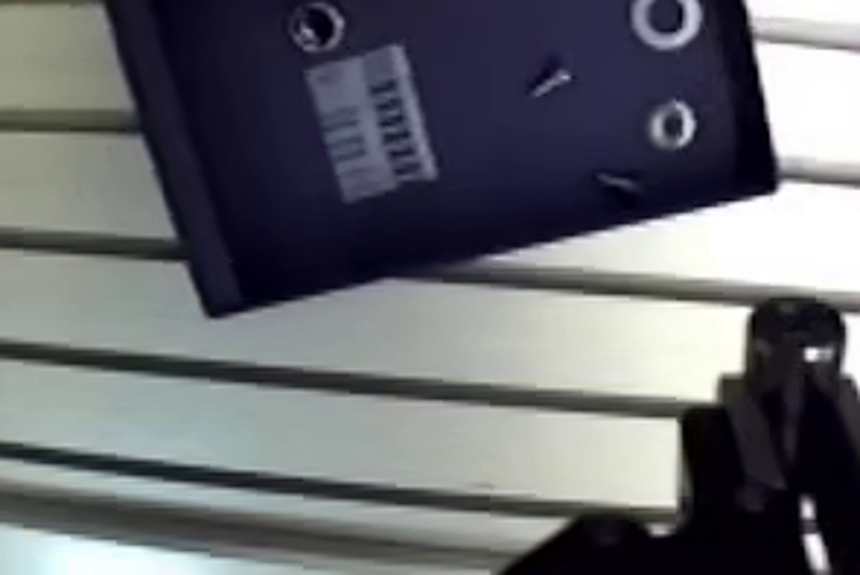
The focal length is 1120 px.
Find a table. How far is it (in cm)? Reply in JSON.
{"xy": [526, 401], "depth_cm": 44.1}
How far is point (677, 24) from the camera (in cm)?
37.5
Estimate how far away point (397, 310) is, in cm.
42.2
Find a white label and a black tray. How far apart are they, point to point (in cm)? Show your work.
White label: at (374, 121), depth ≈ 38.8 cm
Black tray: at (497, 199), depth ≈ 39.9 cm
Difference in the image plane ≈ 5.1 cm
Depth difference = 39.9 - 38.8 = 1.1 cm
Straight-line distance = √(difference in the image plane² + depth difference²) = √(5.1² + 1.1²) = 5.2 cm
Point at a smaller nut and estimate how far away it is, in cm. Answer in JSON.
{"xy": [671, 126], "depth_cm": 38.9}
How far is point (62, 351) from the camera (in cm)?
43.4
